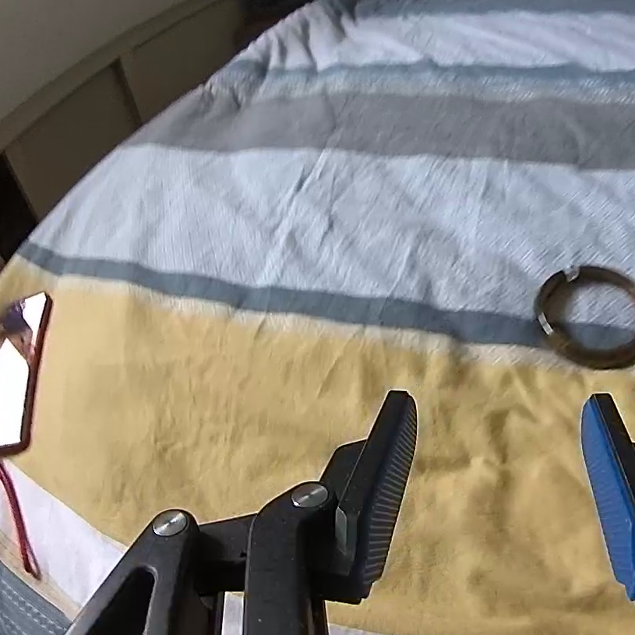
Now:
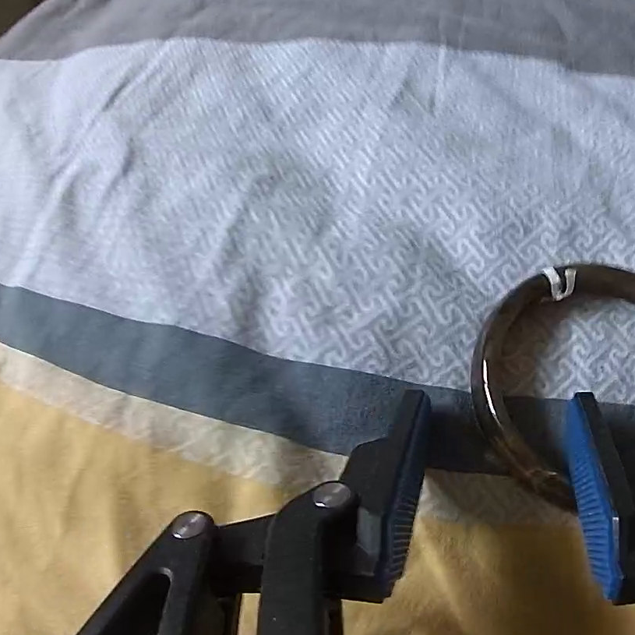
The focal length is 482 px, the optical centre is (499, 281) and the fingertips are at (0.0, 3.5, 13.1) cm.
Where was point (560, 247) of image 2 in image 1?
[573, 260]
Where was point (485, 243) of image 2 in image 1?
[537, 260]
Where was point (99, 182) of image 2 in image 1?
[313, 234]
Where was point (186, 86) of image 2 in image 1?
[351, 182]
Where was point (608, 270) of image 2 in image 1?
[596, 268]
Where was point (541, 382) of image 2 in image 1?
[564, 315]
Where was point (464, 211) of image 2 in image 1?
[526, 247]
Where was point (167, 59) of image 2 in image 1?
[329, 164]
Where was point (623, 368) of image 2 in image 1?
[604, 309]
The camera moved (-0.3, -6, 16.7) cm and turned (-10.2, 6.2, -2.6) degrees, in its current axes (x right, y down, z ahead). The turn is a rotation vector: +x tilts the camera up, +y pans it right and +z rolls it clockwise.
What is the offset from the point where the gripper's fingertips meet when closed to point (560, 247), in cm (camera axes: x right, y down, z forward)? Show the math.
Same point in image 1: (573, 260)
Lens distortion: small
Corrected for the turn = (573, 260) rotated by (10.2, -6.2, 2.6) degrees = (524, 175)
Disparity in y = 175 − 247 = -72 px
Pixels from centre = 175 − 281 = -106 px
Depth = (focal length × move down − pixels from centre × move ahead) ÷ disparity = (482 × (-6) − (-106) × 16.7) ÷ (-72) = (-2892 − (-1770.2)) ÷ (-72) = -1121.8 ÷ (-72) = 15.6 cm
Right of the camera = (x − centre x) × depth ÷ focal length = (560 − 499) × 15.6 ÷ 482 = 2.0 cm
Down from the camera = (y − centre y) × depth ÷ focal length = (247 − 281) × 15.6 ÷ 482 = -1.1 cm
From the fingertips = (right, down, depth) − fingertips = (2.0, -1.1, 15.6) − (0.0, 3.5, 13.1) = (2.0, -4.6, 2.5) cm
If I closed now, would that point be between the fingertips? no
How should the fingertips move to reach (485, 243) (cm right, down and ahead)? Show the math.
Same point in image 1: (537, 260)
Lens distortion: small
Corrected for the turn = (537, 260) rotated by (10.2, -6.2, 2.6) degrees = (488, 173)
Disparity in y = 173 − 243 = -70 px
Pixels from centre = 173 − 281 = -108 px
Depth = (focal length × move down − pixels from centre × move ahead) ÷ disparity = (482 × (-6) − (-108) × 16.7) ÷ (-70) = (-2892 − (-1803.6)) ÷ (-70) = -1088.4 ÷ (-70) = 15.5 cm
Right of the camera = (x − centre x) × depth ÷ focal length = (485 − 499) × 15.5 ÷ 482 = -0.5 cm
Down from the camera = (y − centre y) × depth ÷ focal length = (243 − 281) × 15.5 ÷ 482 = -1.2 cm
From the fingertips = (right, down, depth) − fingertips = (-0.5, -1.2, 15.5) − (0.0, 3.5, 13.1) = (-0.5, -4.7, 2.4) cm
If I closed now, would that point be between the fingertips? no
